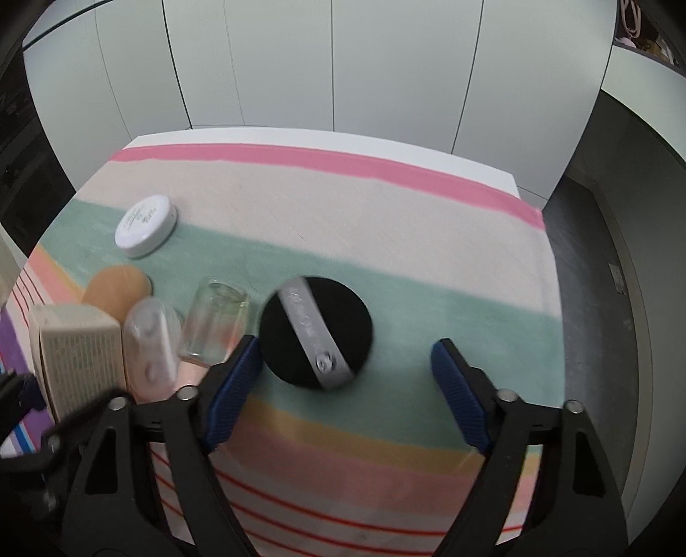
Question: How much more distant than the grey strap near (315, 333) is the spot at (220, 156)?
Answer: It's 11.5 centimetres farther away.

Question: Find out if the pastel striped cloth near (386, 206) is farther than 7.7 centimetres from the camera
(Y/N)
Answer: Y

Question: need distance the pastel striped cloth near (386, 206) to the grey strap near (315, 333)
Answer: It's about 10.7 centimetres.

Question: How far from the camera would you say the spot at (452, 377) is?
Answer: Roughly 9.0 centimetres.

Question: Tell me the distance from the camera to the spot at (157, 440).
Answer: Close to 5.6 centimetres.

